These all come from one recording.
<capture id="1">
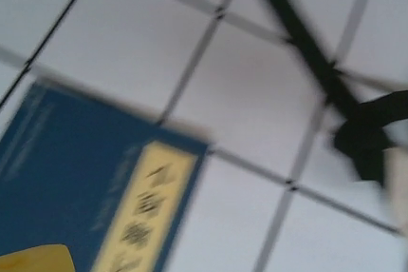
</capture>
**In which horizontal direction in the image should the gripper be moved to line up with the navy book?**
left

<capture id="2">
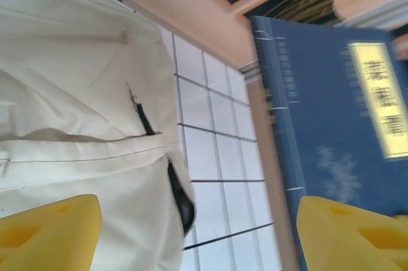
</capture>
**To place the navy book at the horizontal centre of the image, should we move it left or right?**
left

